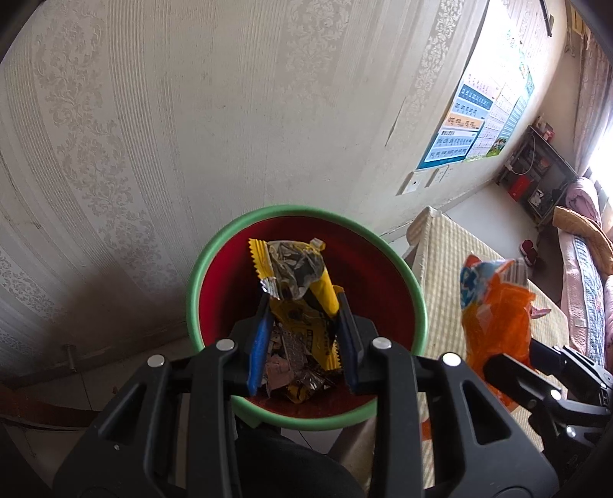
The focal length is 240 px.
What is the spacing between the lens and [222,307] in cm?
28.3

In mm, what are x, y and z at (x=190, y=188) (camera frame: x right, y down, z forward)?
(-148, -67, 275)

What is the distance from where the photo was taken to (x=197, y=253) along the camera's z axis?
0.376 m

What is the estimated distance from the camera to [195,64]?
0.522 ft

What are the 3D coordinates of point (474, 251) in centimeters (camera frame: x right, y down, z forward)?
(30.5, 2.0, 34.7)

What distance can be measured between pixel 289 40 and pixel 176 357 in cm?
74.9

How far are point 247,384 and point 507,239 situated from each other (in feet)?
5.987

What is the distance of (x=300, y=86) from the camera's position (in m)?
0.241

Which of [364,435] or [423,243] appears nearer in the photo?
[364,435]

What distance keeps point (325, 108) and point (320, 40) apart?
102mm

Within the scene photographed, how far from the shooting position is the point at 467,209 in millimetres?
1253

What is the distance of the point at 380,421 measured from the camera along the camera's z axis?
0.154 ft

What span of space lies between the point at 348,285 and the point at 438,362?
275mm

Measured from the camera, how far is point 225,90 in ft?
0.660

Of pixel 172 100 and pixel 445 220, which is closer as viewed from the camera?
pixel 172 100

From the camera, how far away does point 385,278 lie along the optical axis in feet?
0.921

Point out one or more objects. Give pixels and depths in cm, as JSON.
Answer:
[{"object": "bin", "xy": [418, 307], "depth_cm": 22.2}, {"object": "pale patterned wall", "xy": [192, 115], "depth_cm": 20.2}, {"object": "yellow wrapper", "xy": [303, 303], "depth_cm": 9.7}]
